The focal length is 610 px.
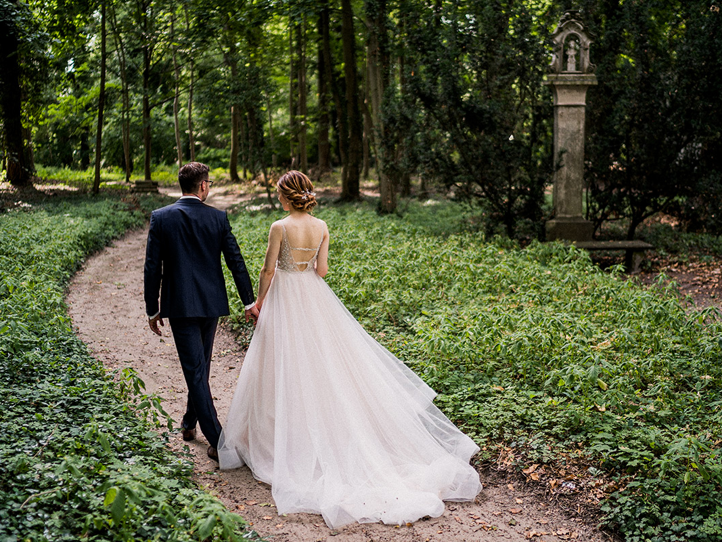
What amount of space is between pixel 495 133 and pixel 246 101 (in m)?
8.76

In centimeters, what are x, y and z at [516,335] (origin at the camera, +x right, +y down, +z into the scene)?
(144, 60, 561)

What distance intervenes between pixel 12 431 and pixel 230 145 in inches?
1414

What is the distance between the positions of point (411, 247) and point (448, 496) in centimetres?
708

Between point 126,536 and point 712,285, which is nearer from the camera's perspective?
point 126,536

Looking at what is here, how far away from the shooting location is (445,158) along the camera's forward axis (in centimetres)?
1317

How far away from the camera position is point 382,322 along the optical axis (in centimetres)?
730

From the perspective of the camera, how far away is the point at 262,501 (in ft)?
13.2

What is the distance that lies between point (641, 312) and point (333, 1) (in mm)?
13416

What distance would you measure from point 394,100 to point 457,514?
12.3m

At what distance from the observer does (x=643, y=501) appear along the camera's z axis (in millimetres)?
3689

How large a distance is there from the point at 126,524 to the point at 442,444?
2.36m

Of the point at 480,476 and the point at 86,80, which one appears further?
the point at 86,80

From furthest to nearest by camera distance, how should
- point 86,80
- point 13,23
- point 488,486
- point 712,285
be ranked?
point 86,80
point 13,23
point 712,285
point 488,486

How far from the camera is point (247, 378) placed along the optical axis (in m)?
4.53

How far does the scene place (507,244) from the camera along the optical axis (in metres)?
12.0

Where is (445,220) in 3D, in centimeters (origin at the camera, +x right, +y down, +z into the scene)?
(230, -137, 1648)

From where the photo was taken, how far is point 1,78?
1856 cm

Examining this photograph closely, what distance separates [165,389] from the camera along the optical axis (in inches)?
239

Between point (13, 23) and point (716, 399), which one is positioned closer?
point (716, 399)

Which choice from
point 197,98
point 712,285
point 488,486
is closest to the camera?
point 488,486

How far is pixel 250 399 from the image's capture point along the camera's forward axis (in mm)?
4491

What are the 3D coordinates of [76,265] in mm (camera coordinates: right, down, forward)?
(-5276, -95, 11369)
